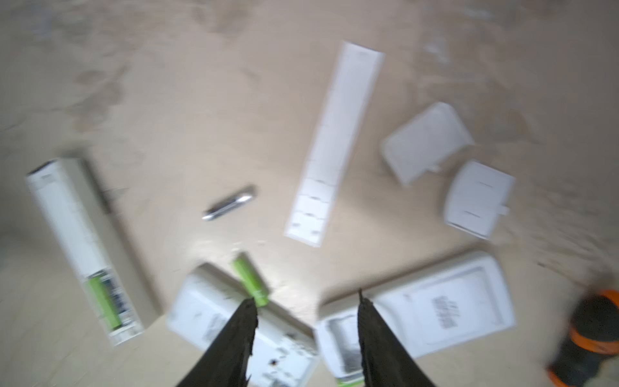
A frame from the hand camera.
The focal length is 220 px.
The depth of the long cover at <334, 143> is 174 mm.
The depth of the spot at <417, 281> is 165 mm.
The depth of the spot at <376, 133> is 172 mm.
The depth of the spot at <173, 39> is 180 mm.
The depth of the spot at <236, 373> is 74 mm.
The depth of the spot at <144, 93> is 186 mm.
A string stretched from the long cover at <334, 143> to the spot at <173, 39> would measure 156 mm.
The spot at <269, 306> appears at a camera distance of 191 mm.
